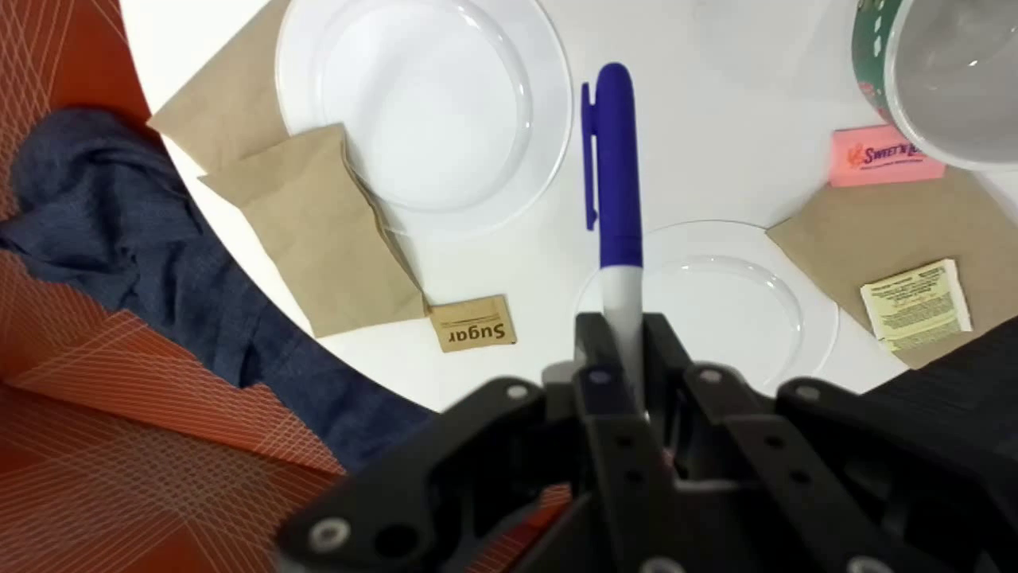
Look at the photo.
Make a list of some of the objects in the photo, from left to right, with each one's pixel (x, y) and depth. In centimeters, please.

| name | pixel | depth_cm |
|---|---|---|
| dark blue cloth | [106, 215] | 71.4 |
| brown paper napkin | [228, 112] | 38.3 |
| brown paper napkin | [323, 233] | 42.1 |
| white plate | [456, 115] | 36.3 |
| brown sugar packet | [478, 323] | 45.4 |
| white plate | [731, 297] | 40.7 |
| white plate | [758, 44] | 32.0 |
| brown paper napkin | [845, 239] | 37.2 |
| pink sweetener packet | [880, 154] | 34.0 |
| yellow sweetener packet | [926, 304] | 38.7 |
| white and green bowl | [944, 72] | 30.6 |
| black cloth | [969, 394] | 126.9 |

